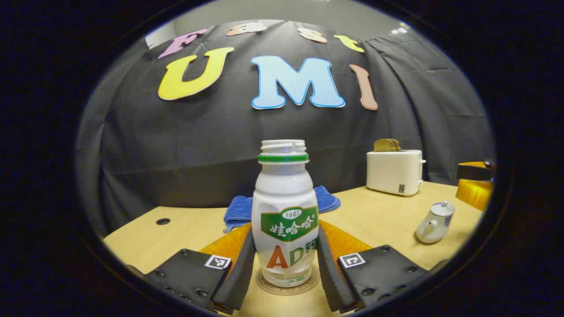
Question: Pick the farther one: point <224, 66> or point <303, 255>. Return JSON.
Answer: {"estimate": "point <224, 66>"}

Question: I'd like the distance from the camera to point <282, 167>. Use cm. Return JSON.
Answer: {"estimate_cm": 9.3}

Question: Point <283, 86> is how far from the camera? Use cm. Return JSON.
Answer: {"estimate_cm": 45.1}

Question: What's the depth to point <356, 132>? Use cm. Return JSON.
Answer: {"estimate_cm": 53.0}

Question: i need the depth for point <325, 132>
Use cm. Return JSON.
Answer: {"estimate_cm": 49.7}

